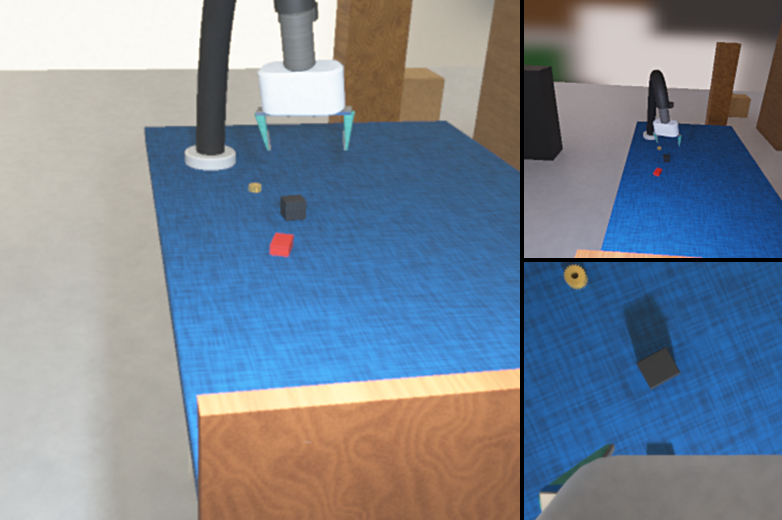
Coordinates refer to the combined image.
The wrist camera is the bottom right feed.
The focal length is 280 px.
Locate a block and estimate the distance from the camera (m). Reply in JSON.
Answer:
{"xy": [658, 368], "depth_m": 0.254}

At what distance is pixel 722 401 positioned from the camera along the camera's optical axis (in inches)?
11.12

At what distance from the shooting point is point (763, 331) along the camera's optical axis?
0.927 ft

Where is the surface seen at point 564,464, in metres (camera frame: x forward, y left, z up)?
(0.284, 0.086, -0.073)

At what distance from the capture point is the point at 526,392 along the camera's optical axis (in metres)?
0.286

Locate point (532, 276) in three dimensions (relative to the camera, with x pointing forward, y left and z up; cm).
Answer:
(28.7, 11.8, 11.4)

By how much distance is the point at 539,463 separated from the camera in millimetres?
285

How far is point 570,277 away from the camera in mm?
277

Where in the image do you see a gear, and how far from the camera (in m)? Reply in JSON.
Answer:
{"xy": [574, 273], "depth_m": 0.280}

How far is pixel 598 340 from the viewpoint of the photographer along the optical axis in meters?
0.285

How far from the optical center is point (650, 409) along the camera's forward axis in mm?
284

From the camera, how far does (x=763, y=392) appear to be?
11.09 inches
